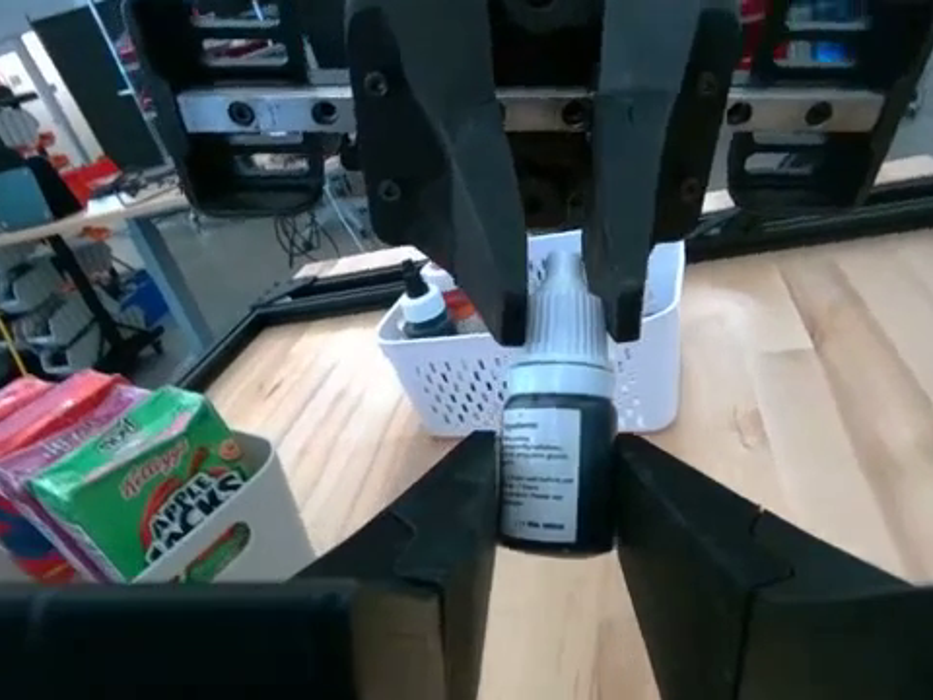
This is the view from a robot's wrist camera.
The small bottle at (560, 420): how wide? About 1.7 cm, judging by the image.
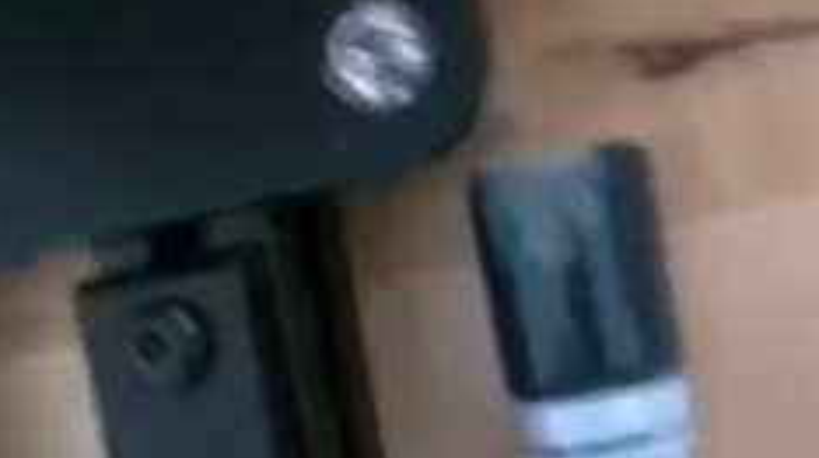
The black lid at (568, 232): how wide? About 1.8 cm, judging by the image.
